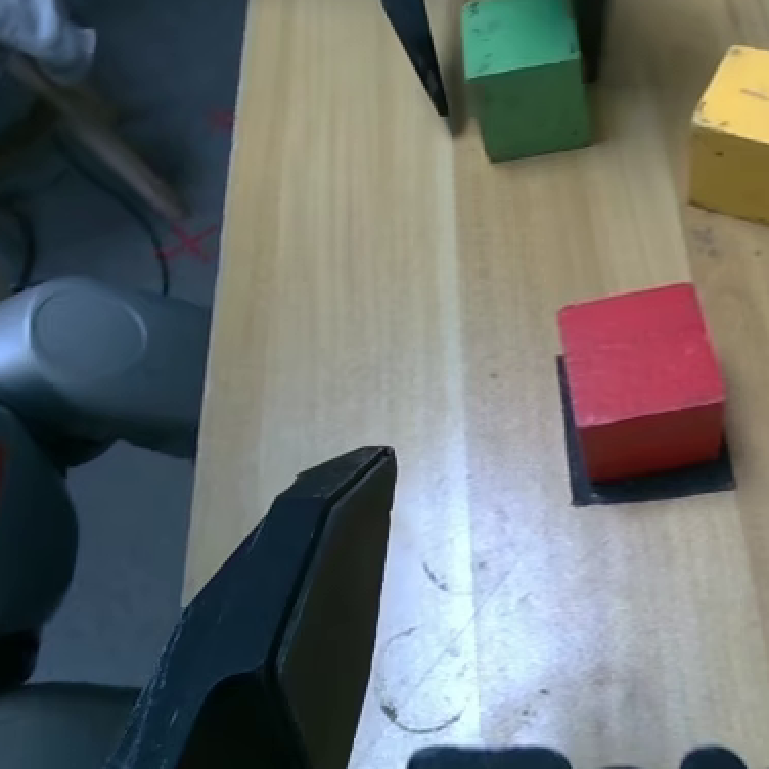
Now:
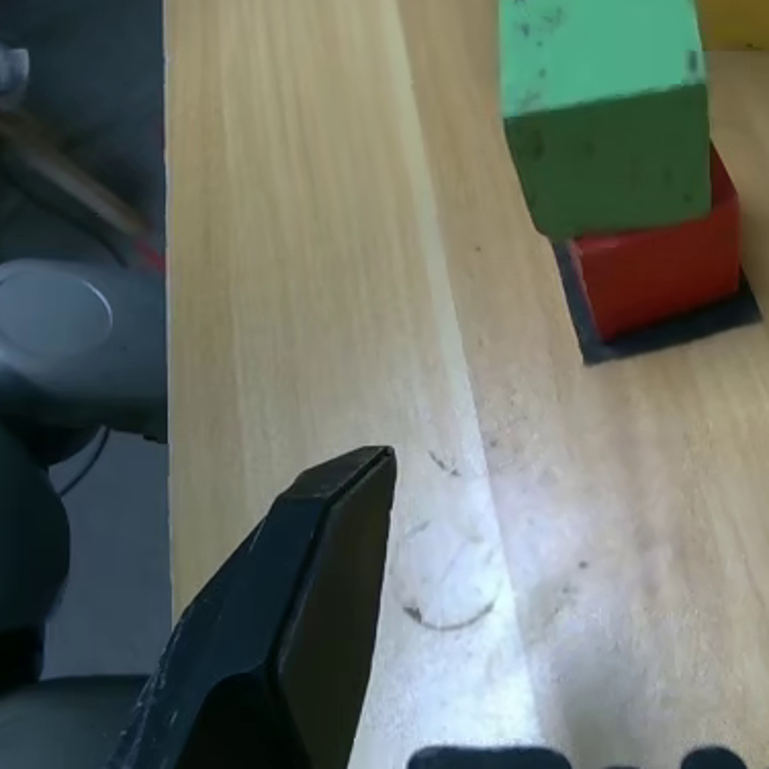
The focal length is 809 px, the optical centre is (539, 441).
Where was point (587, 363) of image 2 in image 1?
[575, 503]
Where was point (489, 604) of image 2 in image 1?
[457, 715]
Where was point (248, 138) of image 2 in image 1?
[299, 232]
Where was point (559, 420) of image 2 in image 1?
[542, 553]
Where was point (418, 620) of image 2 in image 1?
[392, 720]
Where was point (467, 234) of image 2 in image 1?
[485, 360]
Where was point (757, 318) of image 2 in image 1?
[731, 486]
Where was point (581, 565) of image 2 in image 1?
[543, 692]
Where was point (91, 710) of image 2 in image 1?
[77, 718]
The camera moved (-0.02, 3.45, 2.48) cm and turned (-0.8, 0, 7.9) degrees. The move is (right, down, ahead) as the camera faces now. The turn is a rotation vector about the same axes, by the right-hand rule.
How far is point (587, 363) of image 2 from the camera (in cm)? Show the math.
Match in image 1: (575, 503)
Lens distortion: small
Without the rotation = (575, 503) rotated by (0.8, 0, -7.9) degrees = (582, 486)
Shift in y = 486 - 363 = 123 px
Pixels from centre = 486 - 441 = 45 px
Depth = (focal length * move down - pixels from centre * move ahead) / shift = (809 * 3.45 - 45 * 2.48) / 123 = (2791.05 - 111.6) / 123 = 2679.45 / 123 = 21.8 cm
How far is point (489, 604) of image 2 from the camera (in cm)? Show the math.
Match in image 1: (457, 715)
Lens distortion: small
Without the rotation = (457, 715) rotated by (0.8, 0, -7.9) degrees = (495, 711)
Shift in y = 711 - 604 = 107 px
Pixels from centre = 711 - 441 = 270 px
Depth = (focal length * move down - pixels from centre * move ahead) / shift = (809 * 3.45 - 270 * 2.48) / 107 = (2791.05 - 669.6) / 107 = 2121.45 / 107 = 19.8 cm
